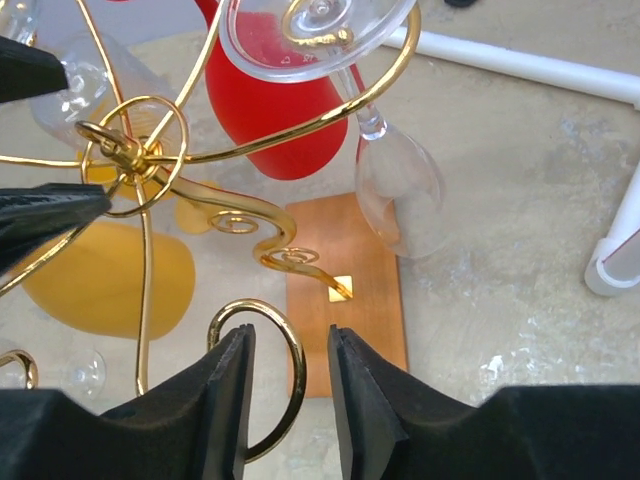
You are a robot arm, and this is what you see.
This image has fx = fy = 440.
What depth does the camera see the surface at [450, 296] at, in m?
Depth: 0.442 meters.

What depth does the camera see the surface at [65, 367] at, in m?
Depth: 0.534 meters.

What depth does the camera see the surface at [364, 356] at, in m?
Depth: 0.105 meters.

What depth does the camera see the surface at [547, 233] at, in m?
Depth: 0.438 meters.

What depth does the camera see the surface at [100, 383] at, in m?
Depth: 0.514 meters.

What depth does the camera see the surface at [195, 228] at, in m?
Depth: 0.546 meters.

